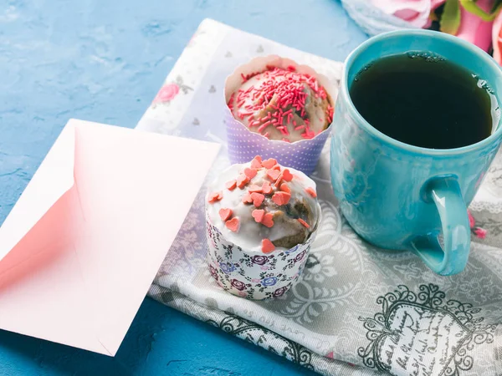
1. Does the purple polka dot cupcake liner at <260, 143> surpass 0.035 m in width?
yep
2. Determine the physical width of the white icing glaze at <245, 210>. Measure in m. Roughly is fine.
0.05 m
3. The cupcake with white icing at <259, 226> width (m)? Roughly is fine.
0.05 m
